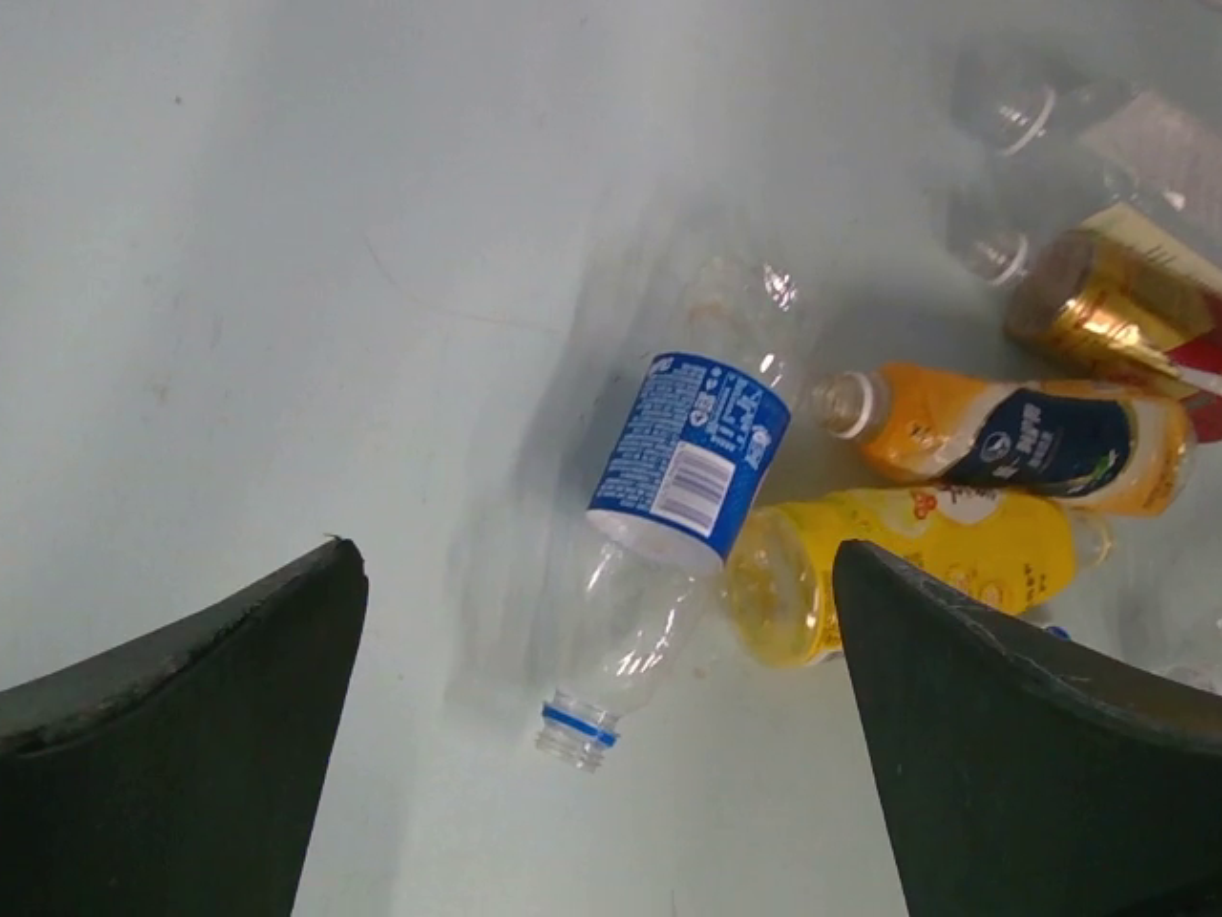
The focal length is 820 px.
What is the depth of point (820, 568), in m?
0.32
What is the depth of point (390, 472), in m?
0.34
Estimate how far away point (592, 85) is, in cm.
41.7
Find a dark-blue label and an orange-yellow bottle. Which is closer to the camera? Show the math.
Dark-blue label: pixel (707, 421), depth ≈ 33.3 cm
Orange-yellow bottle: pixel (1083, 444), depth ≈ 39.6 cm
Compare the depths: 33.3 < 39.6
Answer: dark-blue label
